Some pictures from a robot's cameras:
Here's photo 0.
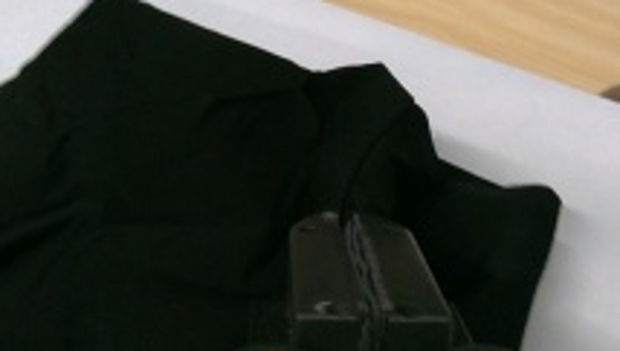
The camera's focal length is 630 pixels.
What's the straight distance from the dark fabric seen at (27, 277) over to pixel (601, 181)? 15.3 centimetres.
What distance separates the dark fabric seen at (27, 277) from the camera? 16.5 centimetres.
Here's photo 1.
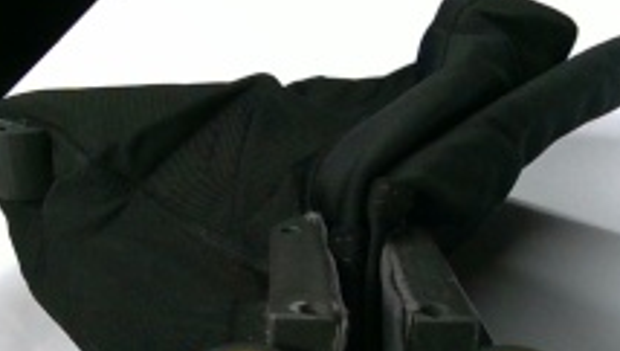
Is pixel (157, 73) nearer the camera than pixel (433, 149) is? No.
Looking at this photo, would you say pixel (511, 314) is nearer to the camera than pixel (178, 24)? Yes.
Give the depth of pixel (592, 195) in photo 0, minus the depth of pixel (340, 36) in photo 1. -18.0 centimetres.
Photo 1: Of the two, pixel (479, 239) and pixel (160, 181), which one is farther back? Pixel (479, 239).
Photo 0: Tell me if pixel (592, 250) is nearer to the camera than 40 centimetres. Yes.
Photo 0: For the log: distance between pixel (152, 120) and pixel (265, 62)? 3.9 centimetres.
